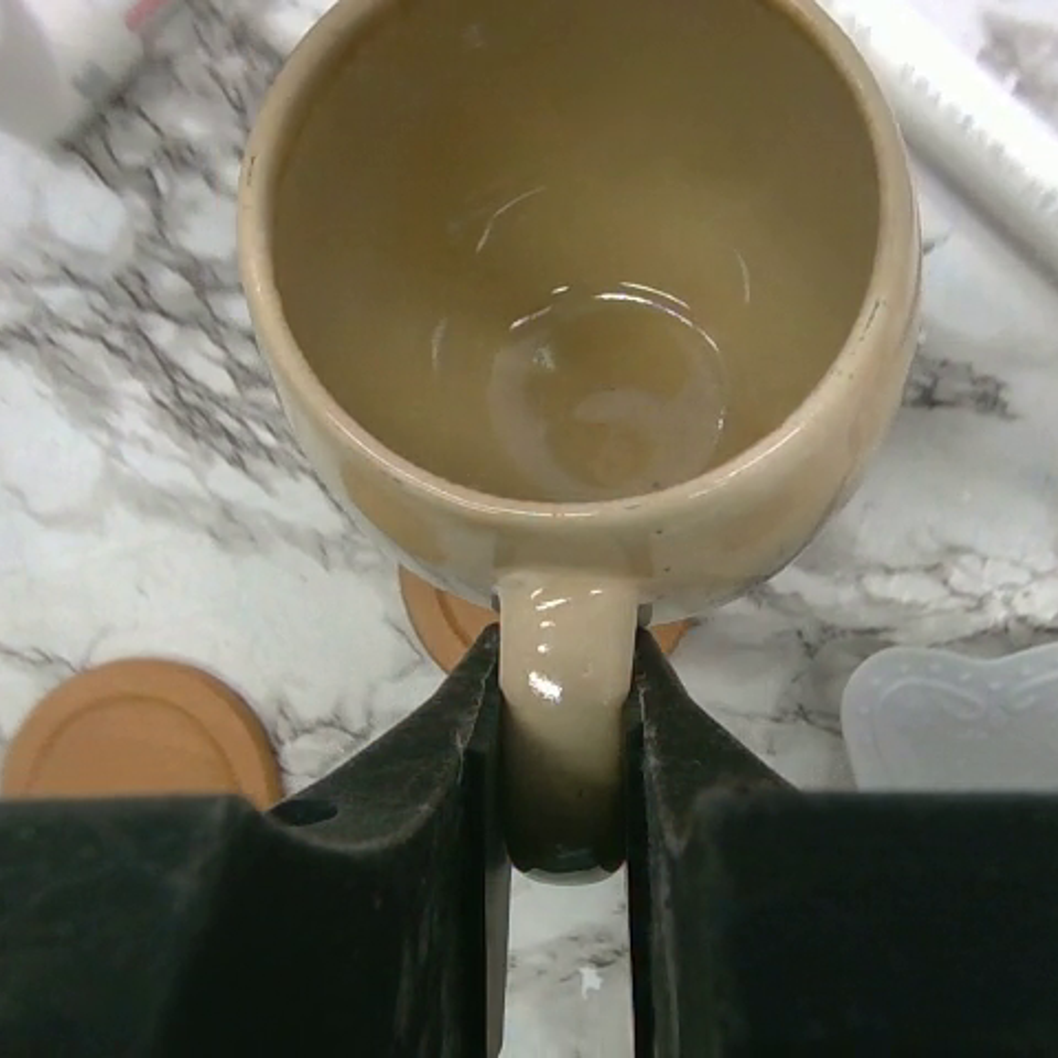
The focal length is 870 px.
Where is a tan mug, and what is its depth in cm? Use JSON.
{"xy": [580, 254], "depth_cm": 17.3}
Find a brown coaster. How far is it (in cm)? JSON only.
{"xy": [131, 728], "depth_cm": 26.4}
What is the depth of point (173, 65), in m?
0.280
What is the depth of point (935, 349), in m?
0.259
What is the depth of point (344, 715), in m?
0.266
